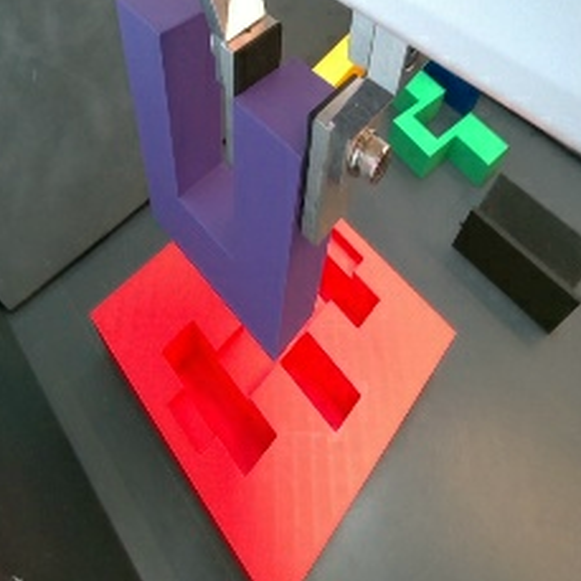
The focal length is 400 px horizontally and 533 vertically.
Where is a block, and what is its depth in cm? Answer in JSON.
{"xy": [559, 257], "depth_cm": 44.2}
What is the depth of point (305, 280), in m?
0.18
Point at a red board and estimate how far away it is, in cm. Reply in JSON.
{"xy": [277, 452], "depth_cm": 30.0}
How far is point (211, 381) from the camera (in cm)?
37.3
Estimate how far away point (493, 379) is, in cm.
39.2
